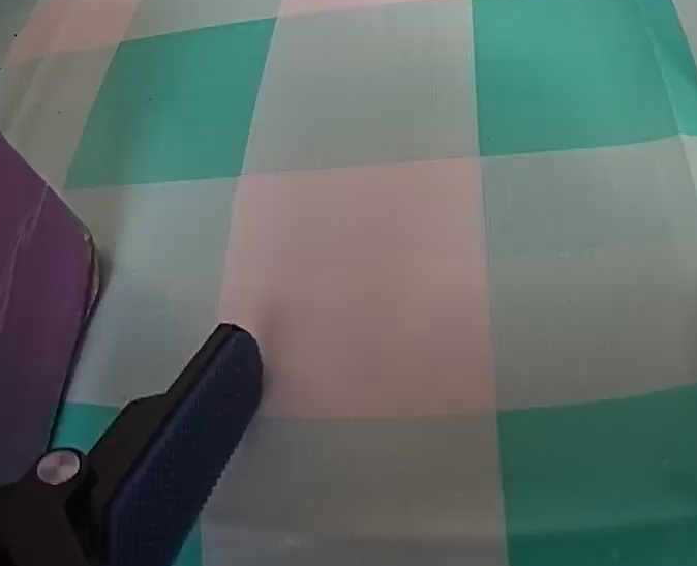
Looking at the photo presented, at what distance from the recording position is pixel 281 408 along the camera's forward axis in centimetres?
12.6

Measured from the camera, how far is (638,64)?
14.0 centimetres

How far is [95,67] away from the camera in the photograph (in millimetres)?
188

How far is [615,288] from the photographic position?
0.118 meters

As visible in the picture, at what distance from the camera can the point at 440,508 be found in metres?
0.110

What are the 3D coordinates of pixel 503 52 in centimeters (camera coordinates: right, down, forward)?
(3.8, -5.9, 15.1)

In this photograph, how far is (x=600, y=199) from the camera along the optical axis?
12.7 cm

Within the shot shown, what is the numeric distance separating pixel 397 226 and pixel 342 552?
68mm

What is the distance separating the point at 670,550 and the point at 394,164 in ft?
0.328

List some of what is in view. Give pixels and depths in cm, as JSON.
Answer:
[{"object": "checked tablecloth", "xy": [531, 94], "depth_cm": 14.3}]

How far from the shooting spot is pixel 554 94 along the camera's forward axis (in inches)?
5.57

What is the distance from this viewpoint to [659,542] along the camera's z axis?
0.096 metres

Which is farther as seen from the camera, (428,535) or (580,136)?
(580,136)

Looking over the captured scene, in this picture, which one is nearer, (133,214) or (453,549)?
(453,549)

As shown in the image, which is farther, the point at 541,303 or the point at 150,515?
the point at 541,303

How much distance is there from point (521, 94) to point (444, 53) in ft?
0.083

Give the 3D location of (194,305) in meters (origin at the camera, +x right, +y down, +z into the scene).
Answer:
(-0.035, 0.006, 0.141)

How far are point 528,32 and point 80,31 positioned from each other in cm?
15.5
